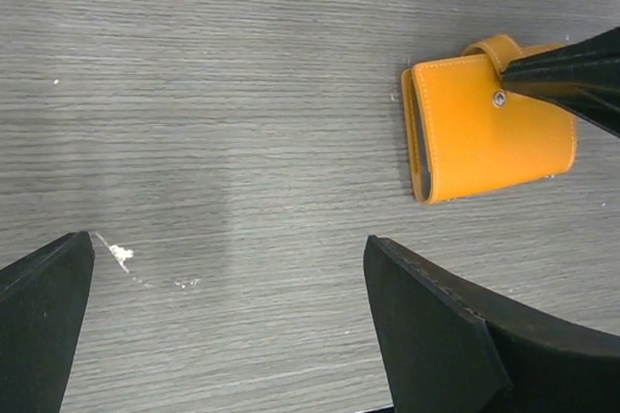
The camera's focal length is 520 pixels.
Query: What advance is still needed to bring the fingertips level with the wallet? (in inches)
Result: 4.6
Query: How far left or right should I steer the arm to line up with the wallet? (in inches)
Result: right 5.6
